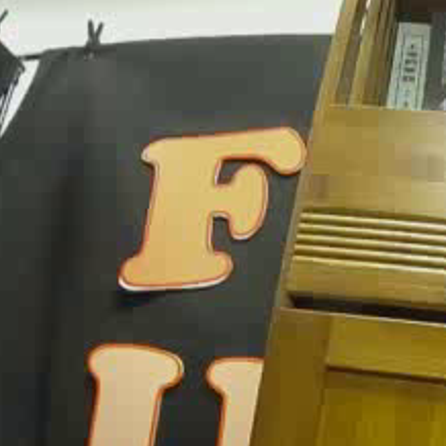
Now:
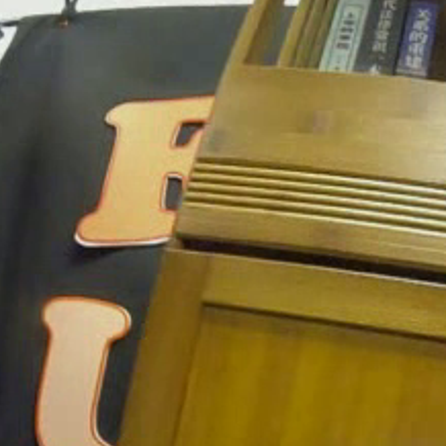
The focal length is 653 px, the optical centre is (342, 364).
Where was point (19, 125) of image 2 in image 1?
[49, 164]
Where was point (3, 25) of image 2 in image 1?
[24, 58]
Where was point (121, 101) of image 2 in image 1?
[157, 137]
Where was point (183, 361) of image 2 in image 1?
[307, 424]
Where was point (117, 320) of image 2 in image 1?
[170, 367]
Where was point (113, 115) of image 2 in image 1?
[150, 152]
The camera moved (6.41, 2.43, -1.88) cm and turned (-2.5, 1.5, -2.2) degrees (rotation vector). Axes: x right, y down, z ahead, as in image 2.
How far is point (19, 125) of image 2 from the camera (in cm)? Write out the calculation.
Same point in image 1: (49, 164)
Lens distortion: too large to triangulate
Depth by eye ~ 105.4 cm
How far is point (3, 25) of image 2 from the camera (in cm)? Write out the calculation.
Same point in image 1: (24, 58)
Lens distortion: too large to triangulate
Depth by eye ~ 109.8 cm
